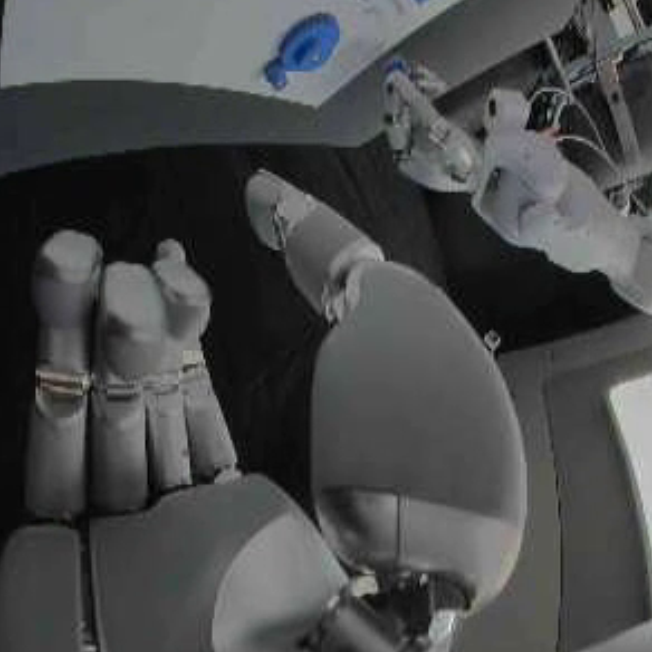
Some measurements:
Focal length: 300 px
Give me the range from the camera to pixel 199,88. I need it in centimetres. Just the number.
22.6

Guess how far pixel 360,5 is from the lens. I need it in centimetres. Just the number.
22.1

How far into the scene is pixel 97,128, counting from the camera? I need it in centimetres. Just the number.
18.0

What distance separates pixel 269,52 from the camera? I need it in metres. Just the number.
0.227

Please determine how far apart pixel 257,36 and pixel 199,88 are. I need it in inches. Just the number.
2.7

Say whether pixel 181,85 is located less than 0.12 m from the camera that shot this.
No.

